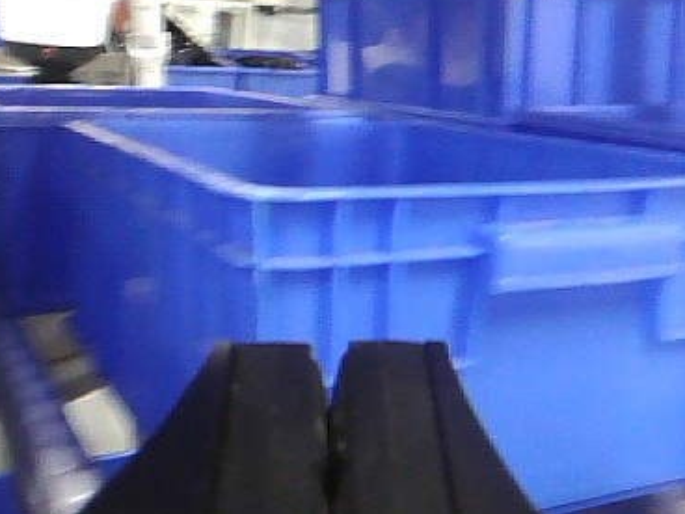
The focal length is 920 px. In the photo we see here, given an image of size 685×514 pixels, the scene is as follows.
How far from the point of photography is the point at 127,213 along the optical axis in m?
0.544

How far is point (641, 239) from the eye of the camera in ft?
1.425

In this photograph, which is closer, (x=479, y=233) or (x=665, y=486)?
(x=479, y=233)

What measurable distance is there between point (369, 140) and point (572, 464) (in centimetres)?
43.0

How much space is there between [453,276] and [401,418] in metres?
0.311

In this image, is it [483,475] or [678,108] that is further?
[678,108]

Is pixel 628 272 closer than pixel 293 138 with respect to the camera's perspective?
Yes

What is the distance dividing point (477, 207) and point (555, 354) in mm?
91

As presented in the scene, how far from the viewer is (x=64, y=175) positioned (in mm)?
708

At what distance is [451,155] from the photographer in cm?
77.9

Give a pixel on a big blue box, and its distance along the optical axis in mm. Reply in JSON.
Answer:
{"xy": [483, 295], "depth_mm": 406}

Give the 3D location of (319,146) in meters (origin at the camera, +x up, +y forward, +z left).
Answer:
(0.098, 0.814, 0.021)

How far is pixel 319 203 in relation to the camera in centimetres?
37.2

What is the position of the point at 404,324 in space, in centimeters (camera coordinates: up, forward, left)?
(-2.9, 40.1, -2.6)

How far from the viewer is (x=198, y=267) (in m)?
0.435

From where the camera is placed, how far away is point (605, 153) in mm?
624

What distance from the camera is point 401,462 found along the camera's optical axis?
0.310 feet

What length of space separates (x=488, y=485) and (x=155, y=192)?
0.417m
